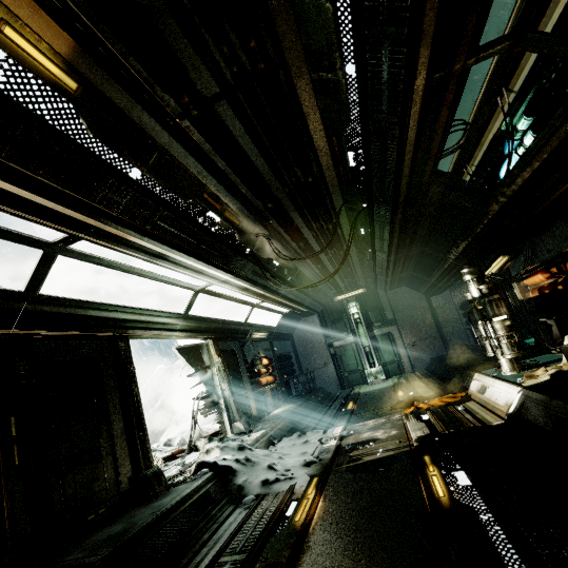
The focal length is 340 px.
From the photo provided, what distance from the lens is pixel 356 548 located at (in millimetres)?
3185

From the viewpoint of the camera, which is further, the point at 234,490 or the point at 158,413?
the point at 158,413

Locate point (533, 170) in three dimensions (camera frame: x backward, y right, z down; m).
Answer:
(-4.59, 3.32, -1.50)

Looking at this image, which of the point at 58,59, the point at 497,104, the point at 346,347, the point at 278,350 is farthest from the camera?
the point at 346,347

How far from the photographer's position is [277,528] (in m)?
4.17

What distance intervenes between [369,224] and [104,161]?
18.5 feet

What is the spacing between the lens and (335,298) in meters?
17.0

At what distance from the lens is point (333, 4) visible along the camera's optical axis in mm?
2803

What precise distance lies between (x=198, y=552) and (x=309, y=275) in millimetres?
9047

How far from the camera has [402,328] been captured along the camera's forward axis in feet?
53.9

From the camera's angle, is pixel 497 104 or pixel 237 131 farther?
pixel 497 104

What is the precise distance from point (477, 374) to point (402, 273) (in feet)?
18.1

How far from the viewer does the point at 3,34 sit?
244cm

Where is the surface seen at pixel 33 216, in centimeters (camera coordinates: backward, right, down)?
(-357, -266, -71)

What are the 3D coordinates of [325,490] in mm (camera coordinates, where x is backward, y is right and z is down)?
(-4799, 598, 3013)

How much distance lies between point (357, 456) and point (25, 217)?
19.7 feet

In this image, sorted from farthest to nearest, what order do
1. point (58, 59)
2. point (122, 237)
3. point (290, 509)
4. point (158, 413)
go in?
point (158, 413) > point (290, 509) > point (122, 237) > point (58, 59)

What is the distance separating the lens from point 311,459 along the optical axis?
6049mm

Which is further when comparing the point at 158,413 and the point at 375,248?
the point at 158,413

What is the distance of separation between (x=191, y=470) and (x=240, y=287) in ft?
13.8

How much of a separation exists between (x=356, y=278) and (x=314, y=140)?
1205 cm

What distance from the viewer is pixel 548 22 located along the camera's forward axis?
372cm

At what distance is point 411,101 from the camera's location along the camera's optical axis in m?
3.54
